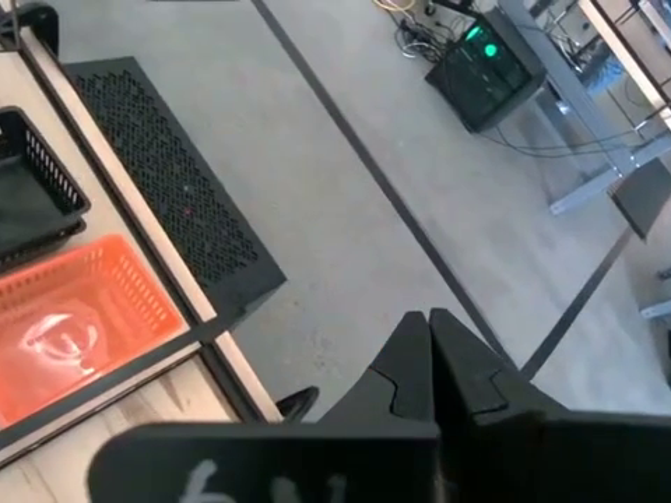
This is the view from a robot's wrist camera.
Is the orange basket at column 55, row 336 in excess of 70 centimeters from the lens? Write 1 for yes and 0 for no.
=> 0
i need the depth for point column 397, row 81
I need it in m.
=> 2.532 meters
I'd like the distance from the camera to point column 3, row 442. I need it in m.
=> 0.293 meters
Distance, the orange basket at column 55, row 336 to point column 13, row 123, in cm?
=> 20.6 centimeters
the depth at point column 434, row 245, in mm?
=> 2105 millimeters
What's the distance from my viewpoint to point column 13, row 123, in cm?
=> 45.7 centimeters
